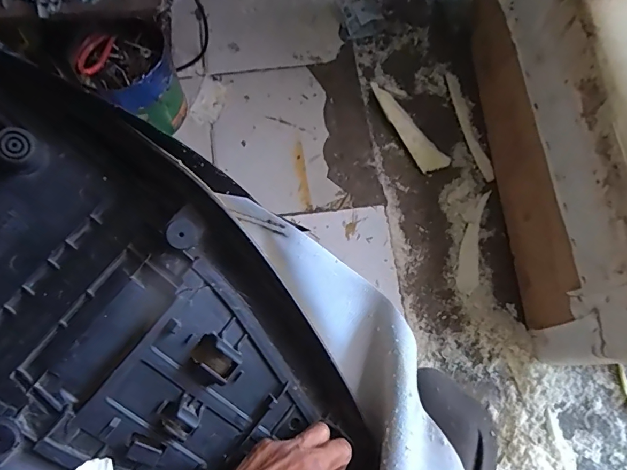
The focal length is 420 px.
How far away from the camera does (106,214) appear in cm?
37.3

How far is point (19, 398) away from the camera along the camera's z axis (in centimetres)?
31.8

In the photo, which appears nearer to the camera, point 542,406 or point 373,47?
point 542,406

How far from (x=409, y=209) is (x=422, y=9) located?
1.437 ft

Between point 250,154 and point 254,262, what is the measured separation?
0.453 meters

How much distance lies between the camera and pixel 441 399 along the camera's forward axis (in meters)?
0.420

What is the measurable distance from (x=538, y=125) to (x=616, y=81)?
5.50 inches

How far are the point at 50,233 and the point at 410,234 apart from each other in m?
0.579

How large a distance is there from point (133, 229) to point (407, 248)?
1.674ft

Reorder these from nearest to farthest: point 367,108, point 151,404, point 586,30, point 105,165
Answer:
point 151,404, point 105,165, point 586,30, point 367,108

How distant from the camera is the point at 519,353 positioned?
706 millimetres

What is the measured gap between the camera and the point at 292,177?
77.7cm

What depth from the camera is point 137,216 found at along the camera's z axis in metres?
0.368

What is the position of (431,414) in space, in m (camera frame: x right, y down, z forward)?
(0.114, 0.175, 0.409)

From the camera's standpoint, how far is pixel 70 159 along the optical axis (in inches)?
14.52

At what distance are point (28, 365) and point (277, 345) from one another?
209 mm

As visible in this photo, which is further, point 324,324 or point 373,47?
point 373,47

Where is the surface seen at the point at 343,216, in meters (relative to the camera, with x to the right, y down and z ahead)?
(0.051, -0.031, 0.762)

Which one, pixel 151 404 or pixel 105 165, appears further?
pixel 105 165

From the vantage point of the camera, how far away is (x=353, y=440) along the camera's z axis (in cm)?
38.6

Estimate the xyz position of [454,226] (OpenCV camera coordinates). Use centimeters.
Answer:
(24.8, -1.2, 77.8)

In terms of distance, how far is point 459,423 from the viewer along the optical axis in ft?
1.336

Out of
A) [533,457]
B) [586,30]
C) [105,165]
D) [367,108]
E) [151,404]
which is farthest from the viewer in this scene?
[367,108]
